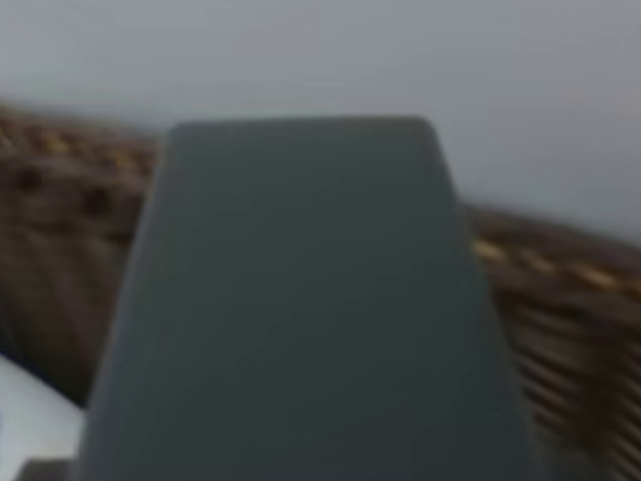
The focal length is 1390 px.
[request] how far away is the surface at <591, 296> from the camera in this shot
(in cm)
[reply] approx. 34.8 centimetres
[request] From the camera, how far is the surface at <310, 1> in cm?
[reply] approx. 33.5 centimetres
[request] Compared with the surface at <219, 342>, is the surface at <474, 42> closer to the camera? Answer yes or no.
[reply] no
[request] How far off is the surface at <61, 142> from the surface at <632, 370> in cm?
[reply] approx. 16.9 centimetres
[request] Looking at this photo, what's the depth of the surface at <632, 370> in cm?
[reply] approx. 36.1 centimetres
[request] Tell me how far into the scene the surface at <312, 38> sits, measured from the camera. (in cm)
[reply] approx. 34.9 centimetres
